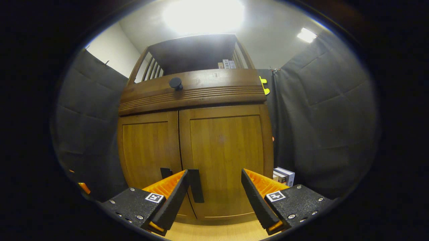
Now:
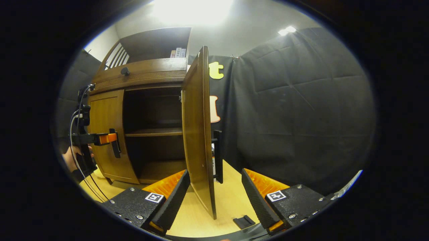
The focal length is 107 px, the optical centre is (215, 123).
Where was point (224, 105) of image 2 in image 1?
[276, 124]
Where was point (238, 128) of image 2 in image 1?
[295, 146]
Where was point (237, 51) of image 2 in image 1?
[274, 62]
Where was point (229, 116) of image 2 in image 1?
[281, 136]
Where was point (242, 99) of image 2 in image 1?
[297, 114]
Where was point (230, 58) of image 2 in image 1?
[269, 71]
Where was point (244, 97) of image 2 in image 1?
[298, 113]
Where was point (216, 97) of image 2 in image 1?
hidden
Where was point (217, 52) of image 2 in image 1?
[256, 65]
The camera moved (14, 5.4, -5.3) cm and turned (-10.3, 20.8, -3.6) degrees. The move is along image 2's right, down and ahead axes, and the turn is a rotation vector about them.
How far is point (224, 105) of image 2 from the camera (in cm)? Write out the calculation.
Same point in image 1: (276, 124)
Lens distortion: too large to triangulate
Estimated depth ≈ 103.3 cm
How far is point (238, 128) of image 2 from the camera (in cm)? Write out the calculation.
Same point in image 1: (295, 146)
Lens distortion: too large to triangulate
Estimated depth ≈ 91.3 cm
